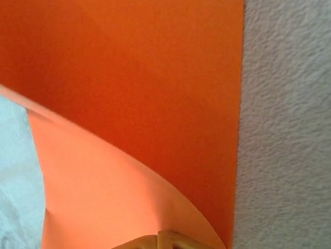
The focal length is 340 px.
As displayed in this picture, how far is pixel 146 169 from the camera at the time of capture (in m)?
0.080

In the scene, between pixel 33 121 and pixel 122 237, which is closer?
pixel 122 237

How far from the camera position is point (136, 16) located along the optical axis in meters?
0.064

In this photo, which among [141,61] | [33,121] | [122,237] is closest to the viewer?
[141,61]

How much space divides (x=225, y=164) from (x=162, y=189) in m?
0.024

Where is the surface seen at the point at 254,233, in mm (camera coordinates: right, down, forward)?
(17, 20, 63)

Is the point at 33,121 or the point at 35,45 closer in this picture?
the point at 35,45

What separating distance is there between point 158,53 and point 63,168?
78mm

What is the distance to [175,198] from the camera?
0.078m

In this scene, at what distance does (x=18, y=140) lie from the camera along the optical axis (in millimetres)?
163

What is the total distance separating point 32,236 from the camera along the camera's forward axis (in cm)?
22.0

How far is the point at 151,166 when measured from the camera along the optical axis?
7.8 centimetres

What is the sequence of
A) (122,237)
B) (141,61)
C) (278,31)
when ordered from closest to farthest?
(278,31), (141,61), (122,237)

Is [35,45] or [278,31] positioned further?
[35,45]

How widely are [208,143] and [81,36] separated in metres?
0.040

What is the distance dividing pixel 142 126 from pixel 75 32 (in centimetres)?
2.7

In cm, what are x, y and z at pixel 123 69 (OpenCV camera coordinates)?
(-0.9, -1.2, 7.3)

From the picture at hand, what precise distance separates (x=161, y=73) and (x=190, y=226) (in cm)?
3.7

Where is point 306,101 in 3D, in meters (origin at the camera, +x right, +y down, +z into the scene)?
(0.019, -0.003, 0.045)

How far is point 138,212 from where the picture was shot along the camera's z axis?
9.5 cm

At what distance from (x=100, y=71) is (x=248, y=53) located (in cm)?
4.0

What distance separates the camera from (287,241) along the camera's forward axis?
0.057m

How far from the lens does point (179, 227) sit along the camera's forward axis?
8.3 cm
